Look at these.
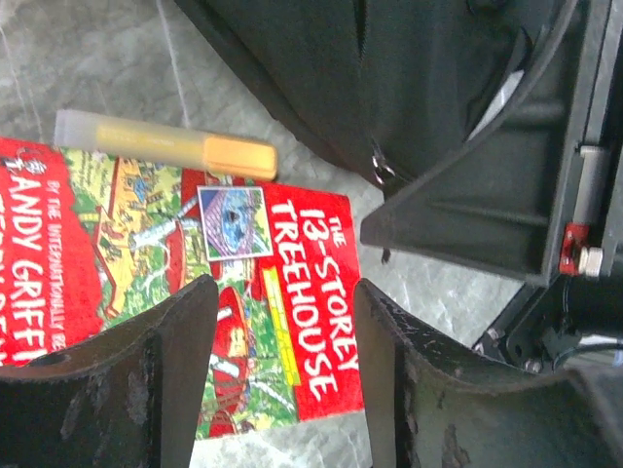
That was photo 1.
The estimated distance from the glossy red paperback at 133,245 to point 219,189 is 5.3 centimeters.
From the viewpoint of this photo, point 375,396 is 10.6 centimeters away.
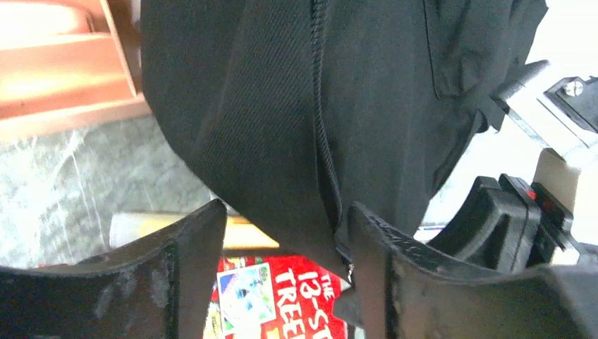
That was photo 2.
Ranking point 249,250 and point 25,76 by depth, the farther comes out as point 249,250.
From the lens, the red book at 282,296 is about 22.0 centimeters away.
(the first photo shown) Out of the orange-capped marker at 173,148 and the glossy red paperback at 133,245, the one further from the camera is the orange-capped marker.
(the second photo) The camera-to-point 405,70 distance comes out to 21.2 centimeters.
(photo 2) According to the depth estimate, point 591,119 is 11.4 centimeters from the camera.
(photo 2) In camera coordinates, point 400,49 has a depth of 20.3 centimeters.
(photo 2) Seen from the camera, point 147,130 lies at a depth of 21.4 centimeters.
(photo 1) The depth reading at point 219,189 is 21.9 centimeters.
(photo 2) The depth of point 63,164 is 19.4 centimeters.
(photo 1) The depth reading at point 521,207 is 16.2 centimeters.
